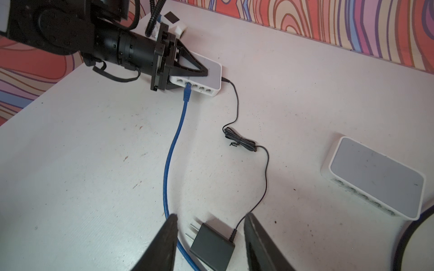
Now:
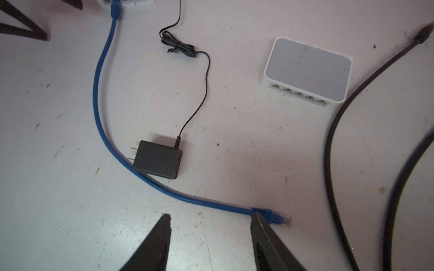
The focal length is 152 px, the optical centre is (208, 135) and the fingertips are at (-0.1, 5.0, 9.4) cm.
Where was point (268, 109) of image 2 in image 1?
[328, 200]
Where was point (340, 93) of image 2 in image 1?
[412, 209]
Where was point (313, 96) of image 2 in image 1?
[380, 203]
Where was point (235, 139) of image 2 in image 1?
[293, 222]
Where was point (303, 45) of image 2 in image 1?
[369, 149]
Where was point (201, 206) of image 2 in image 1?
out of view
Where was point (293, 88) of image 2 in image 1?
[358, 189]
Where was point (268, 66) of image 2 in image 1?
[333, 162]
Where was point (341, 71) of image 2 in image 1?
[412, 186]
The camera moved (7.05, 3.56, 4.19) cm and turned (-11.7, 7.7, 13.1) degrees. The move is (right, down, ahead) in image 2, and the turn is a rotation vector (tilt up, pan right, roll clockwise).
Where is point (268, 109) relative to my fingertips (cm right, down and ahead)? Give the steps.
Same point in image 1: (328, 200)
Lens distortion: small
With the camera's turn undone = (328, 200) rotated by (11.7, -7.7, -13.1) degrees = (300, 140)
Shift in x = 300 − 268 = 32 px
Pixels from centre = 300 − 208 = 92 px
Depth = (focal length × move right − pixels from centre × move ahead) / shift = (152 × 7.05 − 92 × 4.19) / 32 = (1071.6 − 385.48) / 32 = 686.12 / 32 = 21.4 cm
Right of the camera ≈ 8.4 cm
Down from the camera ≈ -3.4 cm
From the fingertips = (right, down, depth) − fingertips = (8.4, -3.4, 21.4) − (-0.1, 5.0, 9.4) = (8.5, -8.4, 12.0) cm
Would closing now pinch that exact spot? no
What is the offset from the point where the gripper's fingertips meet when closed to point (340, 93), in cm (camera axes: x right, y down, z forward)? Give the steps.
Same point in image 1: (412, 209)
Lens distortion: small, but non-square pixels can throw off triangulation
Depth ≈ 18.8 cm
Right of the camera ≈ 16.4 cm
Down from the camera ≈ -4.9 cm
From the fingertips = (right, down, depth) − fingertips = (16.4, -4.9, 18.8) − (-0.1, 5.0, 9.4) = (16.5, -9.9, 9.4) cm
Would closing now pinch that exact spot? no
